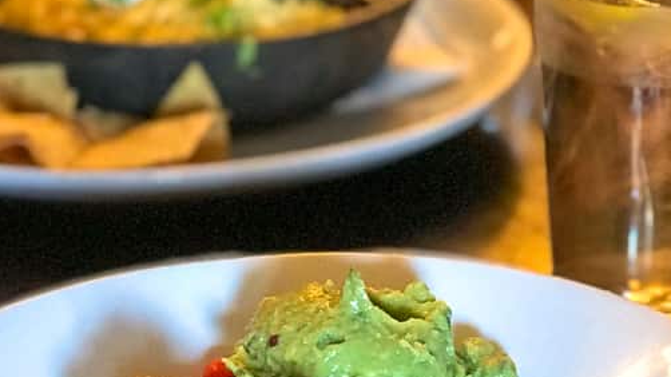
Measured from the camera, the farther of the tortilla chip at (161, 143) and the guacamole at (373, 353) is the tortilla chip.
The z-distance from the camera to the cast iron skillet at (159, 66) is 77.9 cm.
